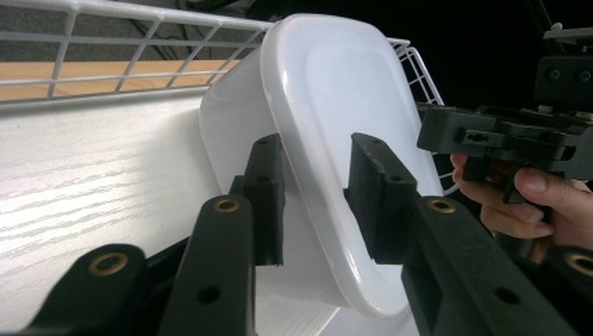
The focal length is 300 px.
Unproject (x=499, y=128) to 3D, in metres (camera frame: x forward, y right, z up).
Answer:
(0.163, 0.110, 0.022)

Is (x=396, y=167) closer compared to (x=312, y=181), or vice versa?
(x=396, y=167)

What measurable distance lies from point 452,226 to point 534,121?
0.18m

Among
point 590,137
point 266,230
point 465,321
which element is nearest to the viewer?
point 465,321

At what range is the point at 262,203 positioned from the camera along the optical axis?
0.252 ft

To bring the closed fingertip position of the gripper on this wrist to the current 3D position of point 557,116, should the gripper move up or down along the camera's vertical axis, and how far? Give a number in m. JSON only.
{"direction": "up", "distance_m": 0.026}

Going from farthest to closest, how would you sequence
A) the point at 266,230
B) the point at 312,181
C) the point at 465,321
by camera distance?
the point at 312,181 > the point at 266,230 > the point at 465,321

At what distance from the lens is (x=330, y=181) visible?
0.367 feet

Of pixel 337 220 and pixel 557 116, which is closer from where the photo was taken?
pixel 337 220

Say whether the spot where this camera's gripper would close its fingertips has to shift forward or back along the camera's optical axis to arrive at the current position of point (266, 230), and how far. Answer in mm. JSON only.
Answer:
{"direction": "back", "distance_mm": 30}

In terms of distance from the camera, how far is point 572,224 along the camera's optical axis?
7.21 inches

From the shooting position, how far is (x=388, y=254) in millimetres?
80

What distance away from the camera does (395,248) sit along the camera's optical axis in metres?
0.08

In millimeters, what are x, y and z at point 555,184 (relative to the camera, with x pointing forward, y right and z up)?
(164, 141, -9)

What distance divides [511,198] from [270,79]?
164 millimetres

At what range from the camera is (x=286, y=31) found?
12.1cm

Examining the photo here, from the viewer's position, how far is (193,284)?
0.157ft

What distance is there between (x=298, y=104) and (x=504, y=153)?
125mm

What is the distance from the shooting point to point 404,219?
0.07 metres

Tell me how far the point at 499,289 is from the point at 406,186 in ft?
0.10

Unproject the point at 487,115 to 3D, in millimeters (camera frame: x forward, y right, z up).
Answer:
(166, 105, 29)

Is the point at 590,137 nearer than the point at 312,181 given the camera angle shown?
No

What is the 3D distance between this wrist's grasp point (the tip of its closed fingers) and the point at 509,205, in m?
0.15

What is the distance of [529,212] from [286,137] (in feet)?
0.56

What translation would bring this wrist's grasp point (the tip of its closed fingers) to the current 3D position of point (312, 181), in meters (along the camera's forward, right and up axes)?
(0.001, 0.001, -0.009)

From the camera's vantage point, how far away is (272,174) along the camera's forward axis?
80 mm

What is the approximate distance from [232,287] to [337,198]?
0.235 ft
